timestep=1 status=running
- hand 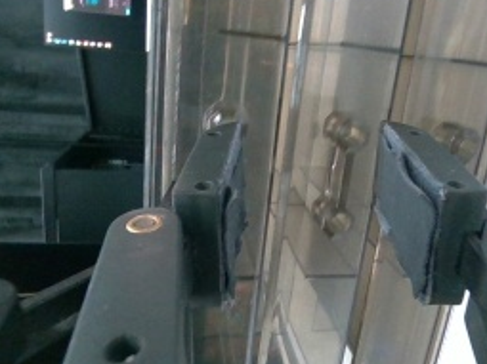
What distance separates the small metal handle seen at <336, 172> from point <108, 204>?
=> 119.5 centimeters
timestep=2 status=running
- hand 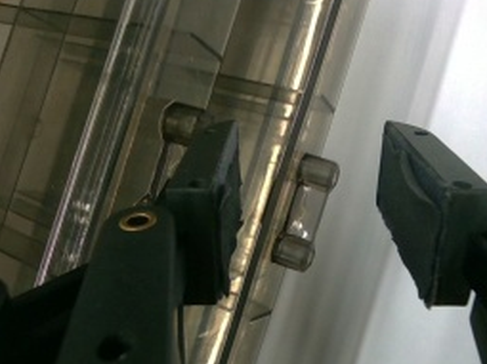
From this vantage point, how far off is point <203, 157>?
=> 9.0 centimeters
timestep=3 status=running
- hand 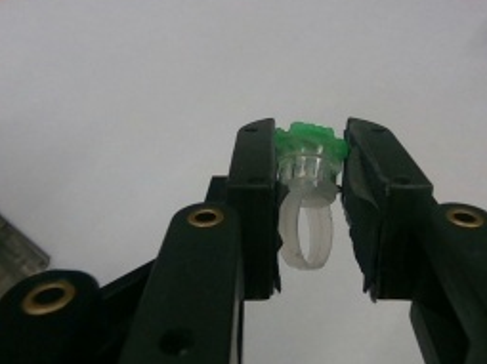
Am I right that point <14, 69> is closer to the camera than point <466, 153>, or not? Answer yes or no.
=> no
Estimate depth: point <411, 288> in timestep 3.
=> 8.1 centimeters
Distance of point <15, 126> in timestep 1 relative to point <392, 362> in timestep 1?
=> 173.2 centimeters
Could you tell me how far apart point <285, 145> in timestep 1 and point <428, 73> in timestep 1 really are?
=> 4.7 centimeters
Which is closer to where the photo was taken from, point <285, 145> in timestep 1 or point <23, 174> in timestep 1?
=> point <285, 145> in timestep 1
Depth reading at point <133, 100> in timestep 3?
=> 27.6 centimeters
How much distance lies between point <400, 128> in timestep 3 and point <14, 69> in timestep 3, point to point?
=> 26.4 centimeters
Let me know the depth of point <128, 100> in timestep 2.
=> 9.5 centimeters
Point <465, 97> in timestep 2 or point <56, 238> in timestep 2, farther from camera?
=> point <465, 97> in timestep 2
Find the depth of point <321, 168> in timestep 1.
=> 12.0 centimeters
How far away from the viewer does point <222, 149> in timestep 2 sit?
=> 9.2 centimeters
